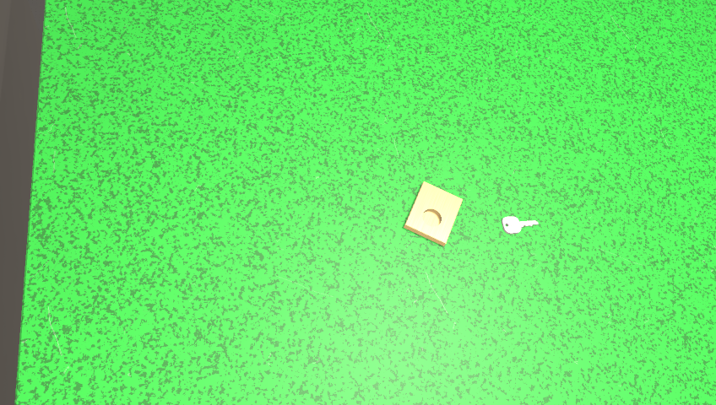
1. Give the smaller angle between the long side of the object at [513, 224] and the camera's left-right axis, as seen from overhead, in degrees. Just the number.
9
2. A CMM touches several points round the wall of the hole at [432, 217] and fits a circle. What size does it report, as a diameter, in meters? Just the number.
0.022
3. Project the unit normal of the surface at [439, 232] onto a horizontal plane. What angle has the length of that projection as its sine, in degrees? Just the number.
0
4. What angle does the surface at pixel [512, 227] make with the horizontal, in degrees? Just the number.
0
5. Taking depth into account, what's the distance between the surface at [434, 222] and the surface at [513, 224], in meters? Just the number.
0.095
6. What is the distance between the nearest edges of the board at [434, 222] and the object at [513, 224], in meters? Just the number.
0.052
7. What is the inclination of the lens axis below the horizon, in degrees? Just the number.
60
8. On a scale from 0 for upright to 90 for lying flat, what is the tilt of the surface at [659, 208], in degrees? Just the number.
90
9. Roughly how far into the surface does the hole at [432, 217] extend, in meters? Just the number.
0.006
